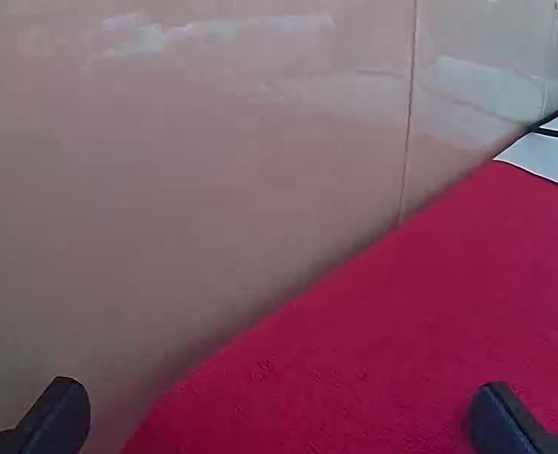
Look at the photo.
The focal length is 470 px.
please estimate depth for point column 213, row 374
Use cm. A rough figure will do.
about 13cm

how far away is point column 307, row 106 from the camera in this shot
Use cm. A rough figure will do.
about 14cm

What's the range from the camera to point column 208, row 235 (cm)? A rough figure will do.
about 13cm

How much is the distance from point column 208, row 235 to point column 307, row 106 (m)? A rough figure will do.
about 0.05m

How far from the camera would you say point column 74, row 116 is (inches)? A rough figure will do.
about 4in

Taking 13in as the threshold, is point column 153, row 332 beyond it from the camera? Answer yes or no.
no

